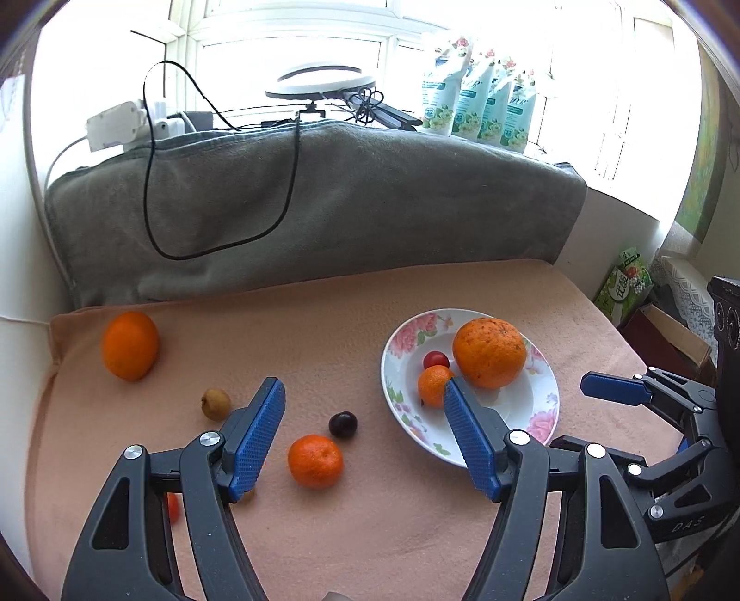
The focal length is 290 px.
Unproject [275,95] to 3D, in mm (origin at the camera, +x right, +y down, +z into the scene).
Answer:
(-172, -408, 417)

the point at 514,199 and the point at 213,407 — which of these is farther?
the point at 514,199

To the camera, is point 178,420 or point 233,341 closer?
point 178,420

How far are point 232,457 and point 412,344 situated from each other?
0.223 metres

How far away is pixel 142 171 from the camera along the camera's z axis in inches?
7.78

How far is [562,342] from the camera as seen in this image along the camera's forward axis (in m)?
0.313

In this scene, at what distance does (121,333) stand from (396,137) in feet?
1.143

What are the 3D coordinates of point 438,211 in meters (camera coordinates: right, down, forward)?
(0.090, -0.117, 0.326)

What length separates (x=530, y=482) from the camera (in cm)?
5.3

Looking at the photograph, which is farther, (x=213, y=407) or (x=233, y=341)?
(x=233, y=341)

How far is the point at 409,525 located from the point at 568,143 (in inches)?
70.53

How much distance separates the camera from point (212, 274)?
28.6cm

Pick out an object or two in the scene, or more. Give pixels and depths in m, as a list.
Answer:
- mandarin (316,461): 0.170 m
- dark cherry (342,424): 0.208 m

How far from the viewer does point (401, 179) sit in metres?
0.282

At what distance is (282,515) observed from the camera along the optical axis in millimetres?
159

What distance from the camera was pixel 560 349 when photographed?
0.303 metres

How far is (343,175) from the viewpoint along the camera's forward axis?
0.869 feet

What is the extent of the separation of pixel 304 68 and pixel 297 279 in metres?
0.567
